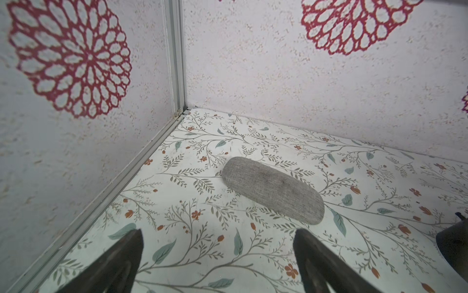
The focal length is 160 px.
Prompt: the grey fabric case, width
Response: approx. 57 millimetres

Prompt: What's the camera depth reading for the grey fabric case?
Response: approx. 245 millimetres

